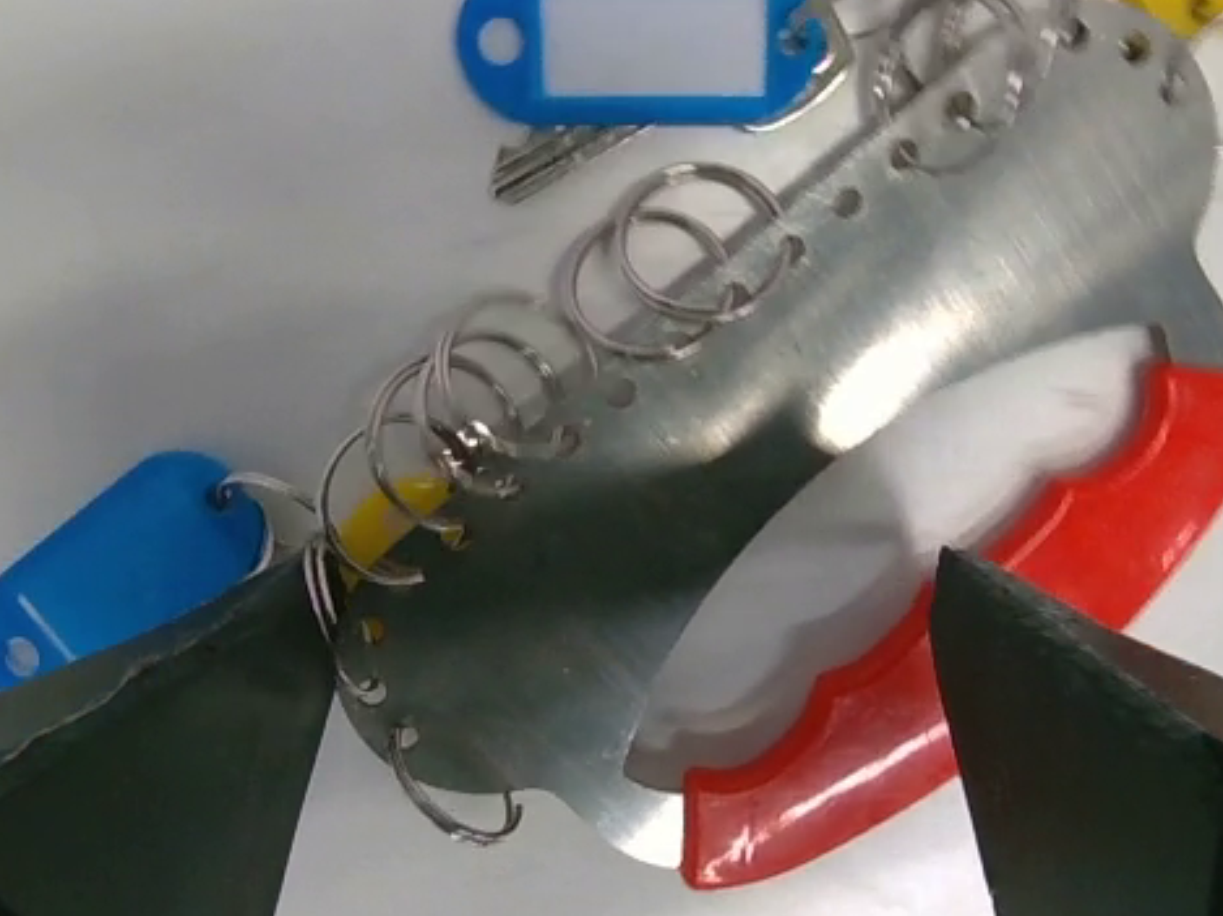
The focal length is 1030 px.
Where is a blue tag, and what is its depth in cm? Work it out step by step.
Pixel: (572, 37)
Endpoints: (457, 41), (825, 36)
Size in the image = √((825 - 457)² + (41 - 36)²) = 368 px
Physical size ≈ 5.0 cm
Depth = focal length · physical size / size in the image = 1030 · 5.0 / 368 = 14.0 cm
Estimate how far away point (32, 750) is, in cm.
7.6
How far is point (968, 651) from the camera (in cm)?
13.1
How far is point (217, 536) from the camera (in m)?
0.141
